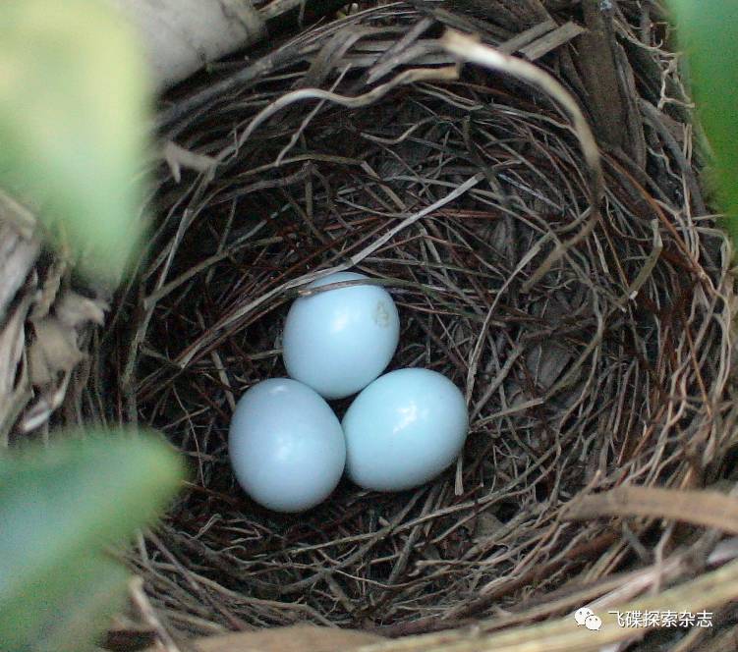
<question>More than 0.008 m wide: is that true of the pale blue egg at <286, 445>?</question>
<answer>yes</answer>
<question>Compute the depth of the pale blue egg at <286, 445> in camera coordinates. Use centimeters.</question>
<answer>20 cm</answer>
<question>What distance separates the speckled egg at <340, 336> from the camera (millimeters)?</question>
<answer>205 mm</answer>
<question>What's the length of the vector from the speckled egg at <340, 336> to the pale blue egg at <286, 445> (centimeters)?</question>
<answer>2 cm</answer>
